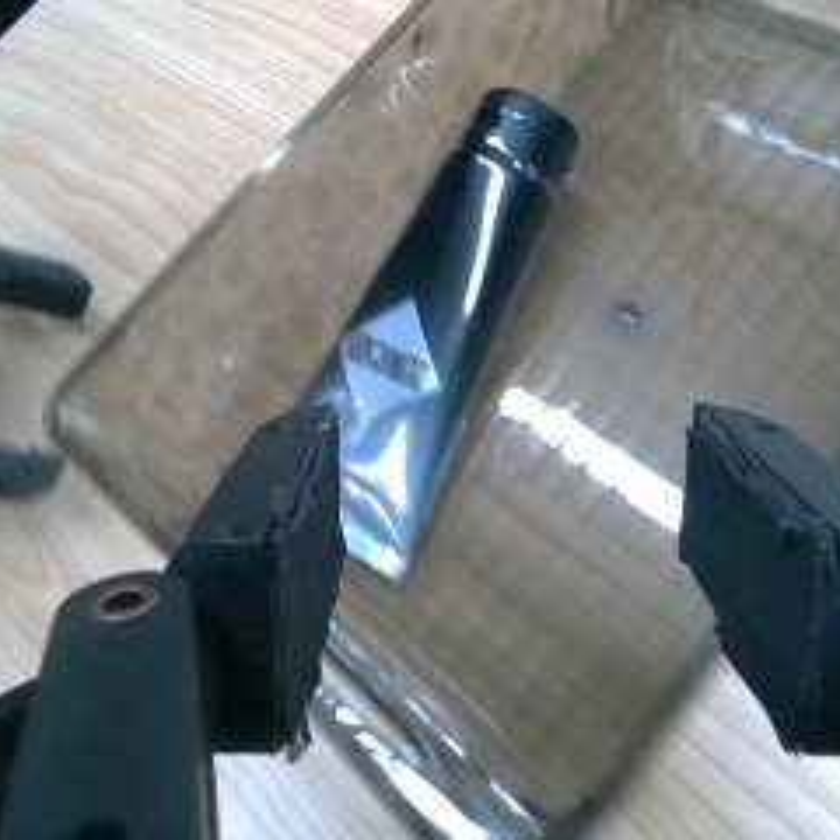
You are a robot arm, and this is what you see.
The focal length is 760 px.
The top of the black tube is 3.9 centimeters above the table.
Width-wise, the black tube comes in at 4.1 centimeters.
